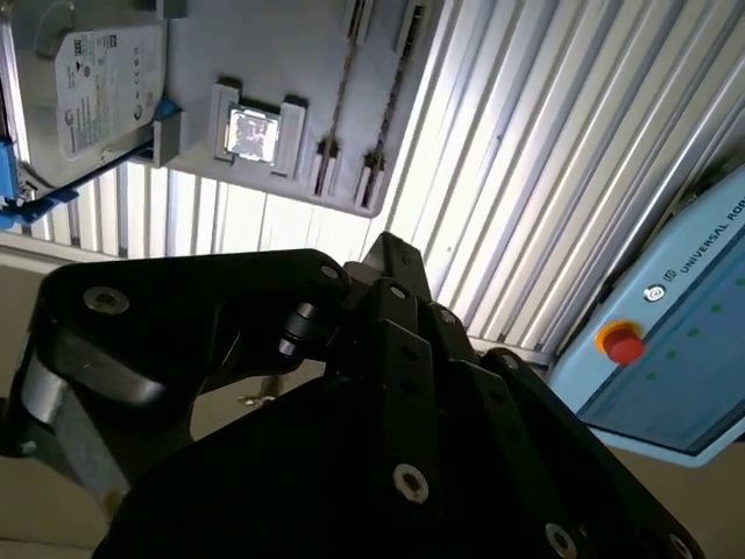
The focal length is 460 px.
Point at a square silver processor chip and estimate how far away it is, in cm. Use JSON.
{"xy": [252, 133], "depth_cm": 32.7}
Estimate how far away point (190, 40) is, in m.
0.30
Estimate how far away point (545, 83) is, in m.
0.32
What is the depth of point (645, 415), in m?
0.45
